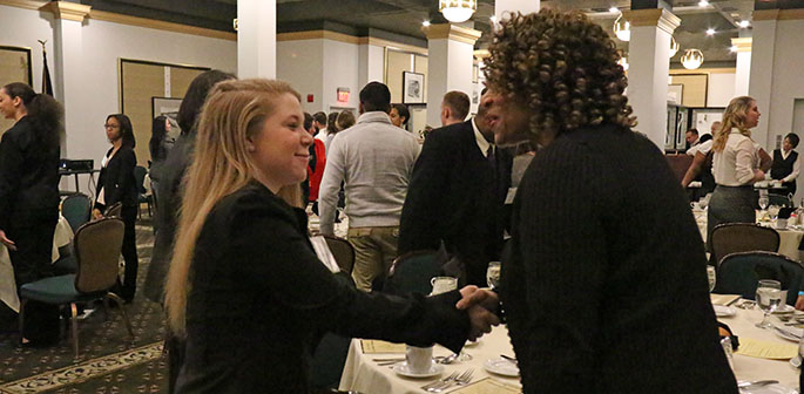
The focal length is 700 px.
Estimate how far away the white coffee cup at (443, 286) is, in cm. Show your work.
Edge pixels: (431, 285), (457, 285)
Actual span: about 9.1 cm
Apparent span = 457 - 431 = 26 px
Depth = focal length * actual span / apparent span = 700 * 9.1 / 26 = 245.0 cm
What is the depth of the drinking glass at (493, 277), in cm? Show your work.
Edge pixels: (494, 261), (492, 289)
Actual span: about 10.5 cm
Apparent span = sqrt((494 - 492)^2 + (289 - 261)^2) = 28 px
Depth = focal length * actual span / apparent span = 700 * 10.5 / 28 = 262.5 cm
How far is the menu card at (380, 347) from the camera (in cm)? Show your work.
Edge pixels: (361, 347), (405, 347)
Actual span: about 14.7 cm
Apparent span = 405 - 361 = 44 px
Depth = focal length * actual span / apparent span = 700 * 14.7 / 44 = 233.9 cm
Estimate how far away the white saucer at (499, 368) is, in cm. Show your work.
Edge pixels: (485, 364), (519, 372)
Actual span: about 10.6 cm
Apparent span = sqrt((519 - 485)^2 + (372 - 364)^2) = 35 px
Depth = focal length * actual span / apparent span = 700 * 10.6 / 35 = 212.0 cm
